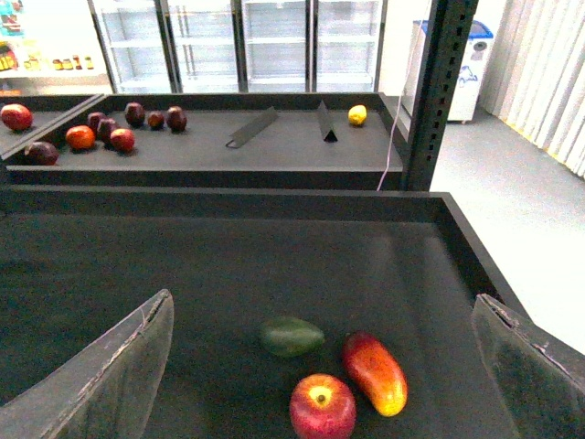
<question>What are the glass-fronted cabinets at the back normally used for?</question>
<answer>They are normally used for storing or displaying things on their shelves.</answer>
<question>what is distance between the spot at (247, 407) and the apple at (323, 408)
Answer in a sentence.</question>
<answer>The spot at (247, 407) and the apple at (323, 408) sit about 11.6 centimeters from each other.</answer>
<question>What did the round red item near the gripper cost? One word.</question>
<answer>Unknown</answer>
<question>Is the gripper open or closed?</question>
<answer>The gripper is open, with its two fingers wide apart.</answer>
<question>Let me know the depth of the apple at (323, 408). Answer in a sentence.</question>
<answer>The z-distance from the camera to the apple at (323, 408) is 42.3 centimeters.</answer>
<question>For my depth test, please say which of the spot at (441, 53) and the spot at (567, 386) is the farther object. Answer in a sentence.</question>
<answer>When the spot at (441, 53) and the spot at (567, 386) are compared by camera distance, the farther is the spot at (441, 53).</answer>
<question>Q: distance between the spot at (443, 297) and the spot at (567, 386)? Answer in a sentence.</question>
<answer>The direct distance between the spot at (443, 297) and the spot at (567, 386) works out to 63.4 centimeters.</answer>
